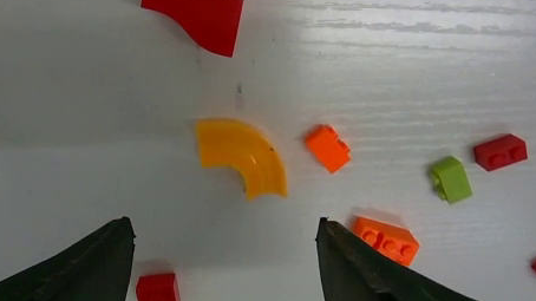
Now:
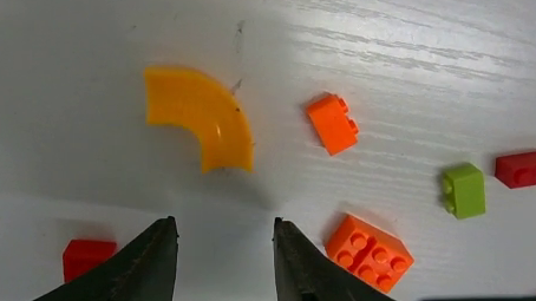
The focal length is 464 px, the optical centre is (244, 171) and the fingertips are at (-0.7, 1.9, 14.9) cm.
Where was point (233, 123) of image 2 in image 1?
[268, 158]
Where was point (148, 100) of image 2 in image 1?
[200, 151]
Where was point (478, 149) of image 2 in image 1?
[456, 143]
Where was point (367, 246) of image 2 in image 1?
[378, 240]
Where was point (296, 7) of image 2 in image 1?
[280, 65]
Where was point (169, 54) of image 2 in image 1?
[194, 116]
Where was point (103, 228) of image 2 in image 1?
[165, 263]
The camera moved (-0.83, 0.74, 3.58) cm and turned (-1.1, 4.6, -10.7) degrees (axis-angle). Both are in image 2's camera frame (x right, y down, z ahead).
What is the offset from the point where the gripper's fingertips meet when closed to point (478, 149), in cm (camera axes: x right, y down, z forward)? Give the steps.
Same point in image 1: (456, 143)
Lens distortion: small
With the camera's turn undone = (456, 143) rotated by (1.1, -4.6, 10.7) degrees = (415, 170)
Shift in x = 415 - 478 = -63 px
Pixels from centre = 415 - 244 = 171 px
Depth = (focal length * move right - pixels from centre * move ahead) / shift = (464 * (-0.83) - 171 * 3.58) / (-63) = (-385.12 - 612.18) / (-63) = -997.3 / (-63) = 15.8 cm
Right of the camera = (x - centre x) * depth / focal length = (478 - 244) * 15.8 / 464 = 8.0 cm
Down from the camera = (y - centre y) * depth / focal length = (149 - 171) * 15.8 / 464 = -0.7 cm
Offset = (right, down, depth) - fingertips = (8.0, -0.7, 15.8) - (-0.7, 1.9, 14.9) = (8.7, -2.6, 0.9) cm
Would closing now pinch that exact spot? no
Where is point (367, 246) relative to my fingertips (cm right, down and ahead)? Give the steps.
Same point in image 1: (378, 240)
Lens distortion: small
With the camera's turn undone = (378, 240) rotated by (1.1, -4.6, 10.7) degrees = (324, 250)
Shift in x = 324 - 367 = -43 px
Pixels from centre = 324 - 244 = 80 px
Depth = (focal length * move right - pixels from centre * move ahead) / shift = (464 * (-0.83) - 80 * 3.58) / (-43) = (-385.12 - 286.4) / (-43) = -671.52 / (-43) = 15.6 cm
Right of the camera = (x - centre x) * depth / focal length = (367 - 244) * 15.6 / 464 = 4.1 cm
Down from the camera = (y - centre y) * depth / focal length = (246 - 171) * 15.6 / 464 = 2.5 cm
Offset = (right, down, depth) - fingertips = (4.1, 2.5, 15.6) - (-0.7, 1.9, 14.9) = (4.8, 0.6, 0.7) cm
Would closing now pinch that exact spot? maybe
